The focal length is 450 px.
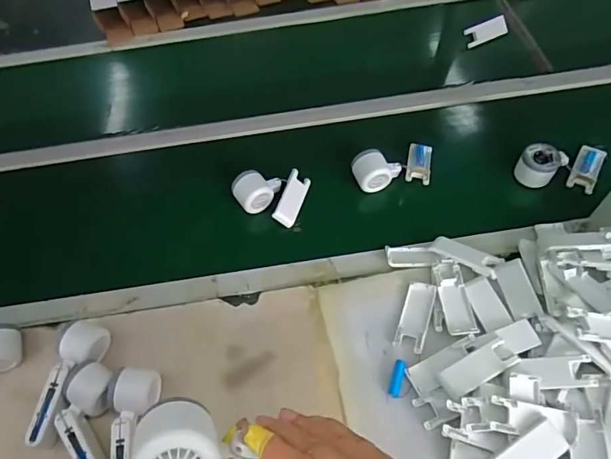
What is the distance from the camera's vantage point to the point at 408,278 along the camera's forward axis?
2.261 feet

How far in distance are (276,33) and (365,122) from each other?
0.354 metres

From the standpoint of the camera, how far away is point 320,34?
106.8cm

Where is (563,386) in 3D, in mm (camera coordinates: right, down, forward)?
(313, 191, 576)

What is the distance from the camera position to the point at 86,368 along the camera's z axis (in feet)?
1.954

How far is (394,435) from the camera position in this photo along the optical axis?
58.5 cm

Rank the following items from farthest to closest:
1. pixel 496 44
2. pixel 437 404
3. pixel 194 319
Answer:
1. pixel 496 44
2. pixel 194 319
3. pixel 437 404

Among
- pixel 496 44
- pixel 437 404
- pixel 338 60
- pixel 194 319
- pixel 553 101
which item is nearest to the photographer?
pixel 437 404

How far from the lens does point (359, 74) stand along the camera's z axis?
1.079 meters

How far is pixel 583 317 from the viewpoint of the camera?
1.894 ft

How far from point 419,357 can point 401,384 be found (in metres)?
0.046

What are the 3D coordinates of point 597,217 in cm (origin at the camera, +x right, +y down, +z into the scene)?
(43.1, -1.8, 70.5)

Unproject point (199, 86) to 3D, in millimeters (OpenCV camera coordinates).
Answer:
(-267, -358, 1129)

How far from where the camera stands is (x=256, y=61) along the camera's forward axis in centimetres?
110.8

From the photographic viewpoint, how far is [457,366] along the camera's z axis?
2.003ft

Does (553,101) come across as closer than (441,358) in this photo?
No

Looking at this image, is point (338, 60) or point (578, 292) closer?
point (578, 292)

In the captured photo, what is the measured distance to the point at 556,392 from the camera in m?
0.589

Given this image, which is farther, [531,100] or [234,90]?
[234,90]

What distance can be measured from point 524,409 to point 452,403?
0.080 meters

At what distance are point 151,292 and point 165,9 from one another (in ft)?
2.308

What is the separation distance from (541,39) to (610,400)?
2.704ft

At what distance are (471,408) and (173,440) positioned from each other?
0.408m
